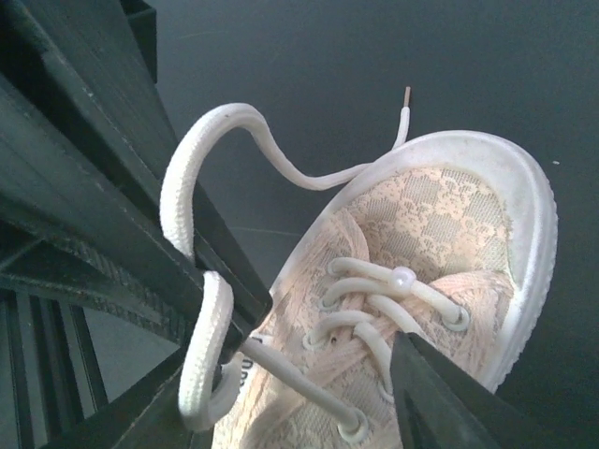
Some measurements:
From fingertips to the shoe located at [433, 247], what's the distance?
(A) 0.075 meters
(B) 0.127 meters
A
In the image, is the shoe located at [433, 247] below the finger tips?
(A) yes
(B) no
B
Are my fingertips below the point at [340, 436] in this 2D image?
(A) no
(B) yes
A
